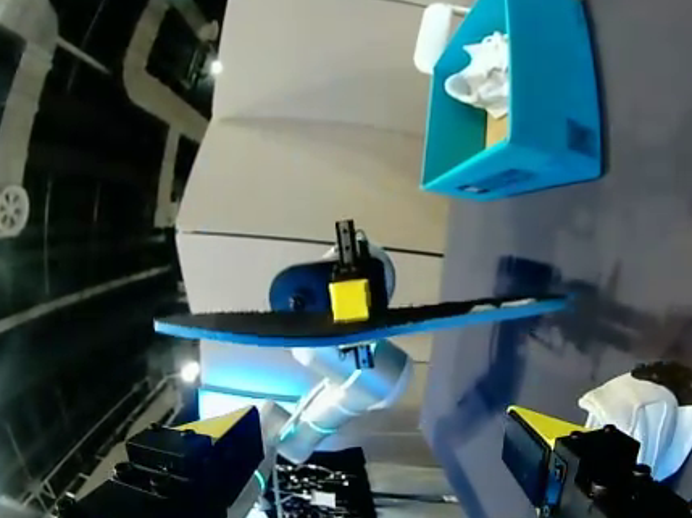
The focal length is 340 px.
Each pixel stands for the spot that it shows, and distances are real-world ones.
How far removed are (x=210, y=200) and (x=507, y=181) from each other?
1.53 m

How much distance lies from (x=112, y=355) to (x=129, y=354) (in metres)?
0.36

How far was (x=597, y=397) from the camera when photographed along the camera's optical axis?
0.18 meters

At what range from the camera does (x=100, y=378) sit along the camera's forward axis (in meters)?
3.44

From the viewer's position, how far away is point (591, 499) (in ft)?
0.14

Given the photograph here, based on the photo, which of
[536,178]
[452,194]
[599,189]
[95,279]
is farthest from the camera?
[95,279]

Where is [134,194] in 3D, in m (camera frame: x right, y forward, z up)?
(-2.948, 4.007, 0.944)

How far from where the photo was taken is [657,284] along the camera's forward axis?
0.741 feet

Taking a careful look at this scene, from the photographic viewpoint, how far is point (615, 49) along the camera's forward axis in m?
0.27

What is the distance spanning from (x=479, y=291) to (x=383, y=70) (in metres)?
1.55

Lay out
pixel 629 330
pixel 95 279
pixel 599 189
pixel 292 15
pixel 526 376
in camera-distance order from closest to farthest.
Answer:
pixel 629 330 → pixel 599 189 → pixel 526 376 → pixel 292 15 → pixel 95 279

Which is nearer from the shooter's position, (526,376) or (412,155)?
(526,376)

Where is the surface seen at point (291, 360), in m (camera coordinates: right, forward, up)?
(-0.355, 2.057, -0.633)

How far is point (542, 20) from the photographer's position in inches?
12.01

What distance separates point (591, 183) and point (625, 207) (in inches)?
2.85

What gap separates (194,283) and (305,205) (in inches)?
30.22

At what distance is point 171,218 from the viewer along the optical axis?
15.945 feet

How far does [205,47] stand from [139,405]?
18.093 ft

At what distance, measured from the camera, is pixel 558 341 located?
381mm

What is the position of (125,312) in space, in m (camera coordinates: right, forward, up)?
(-3.127, 3.996, -0.658)

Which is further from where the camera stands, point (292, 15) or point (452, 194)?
point (292, 15)

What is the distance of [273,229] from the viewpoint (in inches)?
64.63

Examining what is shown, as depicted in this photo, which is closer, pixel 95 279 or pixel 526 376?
pixel 526 376
